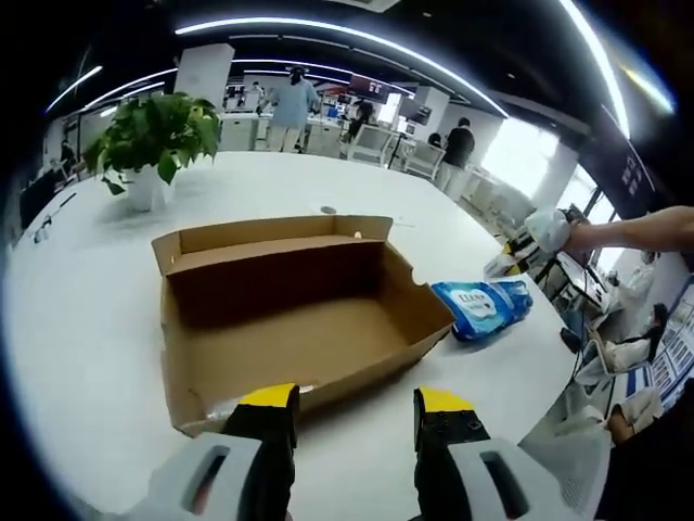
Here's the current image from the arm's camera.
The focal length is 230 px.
When the point at (383, 359) and the point at (440, 384) are compared by camera distance, the farther is the point at (440, 384).
The distance between the lens and the point at (316, 420) is 20 centimeters.
The image puts the brown cardboard shoe box at (293, 315) at a depth of 29 centimeters.
